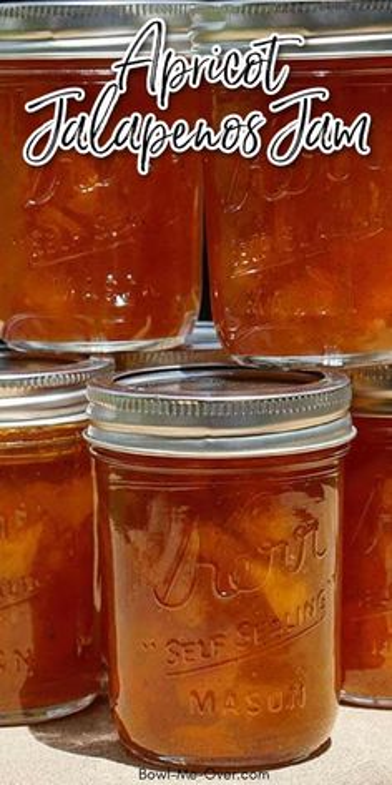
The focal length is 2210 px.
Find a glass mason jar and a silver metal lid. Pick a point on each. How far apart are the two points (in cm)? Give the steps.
Glass mason jar: pixel (221, 559), depth ≈ 58.3 cm
Silver metal lid: pixel (221, 411), depth ≈ 58.3 cm
Difference in the image plane ≈ 3.9 cm
Depth difference = 58.3 - 58.3 = 0.0 cm
Total distance = √(difference in the image plane² + depth difference²) = √(3.9² + 0.0²) = 3.9 cm
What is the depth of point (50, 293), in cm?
64.7
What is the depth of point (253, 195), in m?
0.625
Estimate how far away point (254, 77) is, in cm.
61.4
